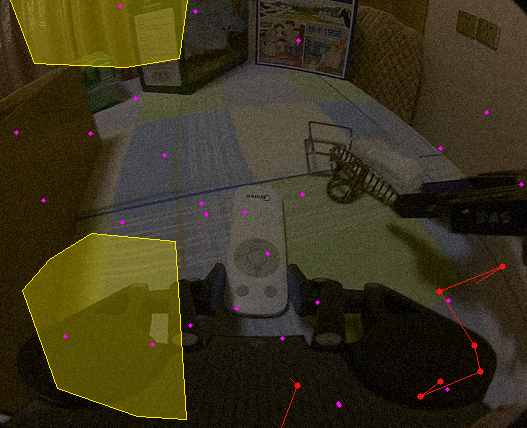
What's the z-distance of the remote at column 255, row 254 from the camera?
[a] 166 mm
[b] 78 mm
a
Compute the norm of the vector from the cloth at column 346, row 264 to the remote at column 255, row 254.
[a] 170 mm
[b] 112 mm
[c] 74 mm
c
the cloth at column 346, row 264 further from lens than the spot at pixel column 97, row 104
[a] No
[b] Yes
a
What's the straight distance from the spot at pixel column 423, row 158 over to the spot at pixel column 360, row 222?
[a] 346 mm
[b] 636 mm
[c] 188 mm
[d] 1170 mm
c
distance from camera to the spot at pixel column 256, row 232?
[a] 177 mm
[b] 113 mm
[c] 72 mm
a
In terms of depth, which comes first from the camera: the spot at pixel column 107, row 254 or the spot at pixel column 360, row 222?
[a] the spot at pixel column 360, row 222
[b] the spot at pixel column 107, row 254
b
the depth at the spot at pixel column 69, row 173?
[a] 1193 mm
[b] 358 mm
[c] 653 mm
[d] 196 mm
d
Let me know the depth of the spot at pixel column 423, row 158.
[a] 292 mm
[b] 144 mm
a
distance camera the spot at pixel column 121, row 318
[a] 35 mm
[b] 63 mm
b
